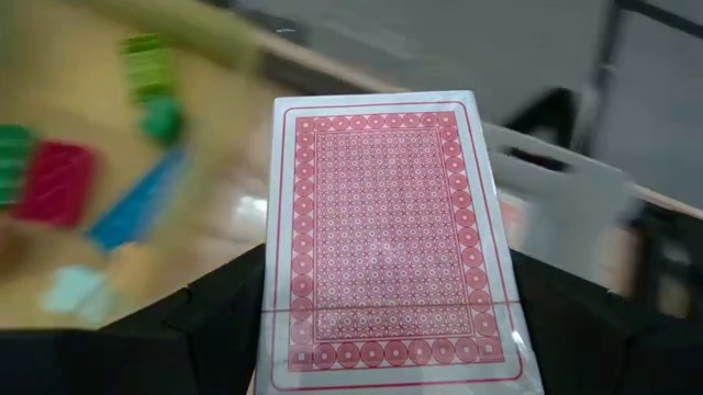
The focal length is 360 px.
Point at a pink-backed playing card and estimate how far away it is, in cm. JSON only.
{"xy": [391, 318], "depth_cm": 8.7}
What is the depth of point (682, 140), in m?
1.401
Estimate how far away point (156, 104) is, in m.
0.290
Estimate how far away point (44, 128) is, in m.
0.294
